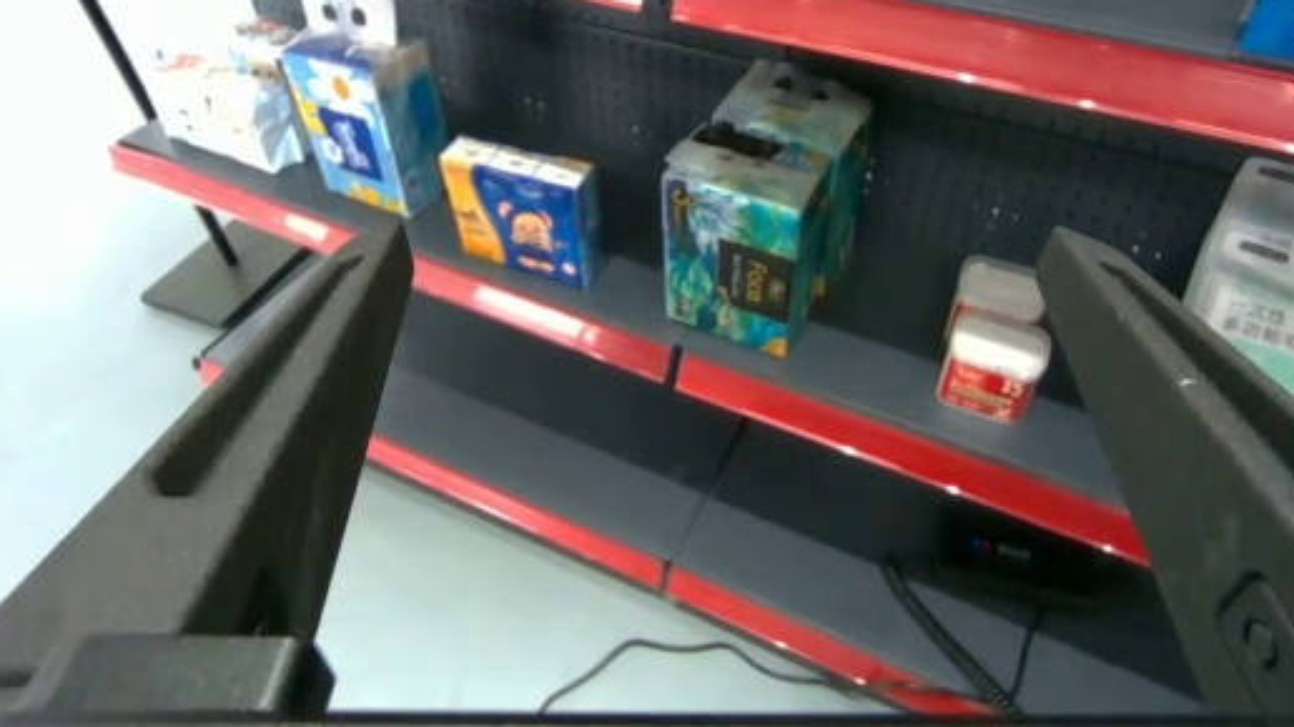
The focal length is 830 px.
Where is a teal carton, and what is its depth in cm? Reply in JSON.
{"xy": [746, 204], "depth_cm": 68.9}
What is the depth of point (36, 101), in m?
1.950
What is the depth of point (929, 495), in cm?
107.1
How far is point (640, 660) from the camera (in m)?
1.030
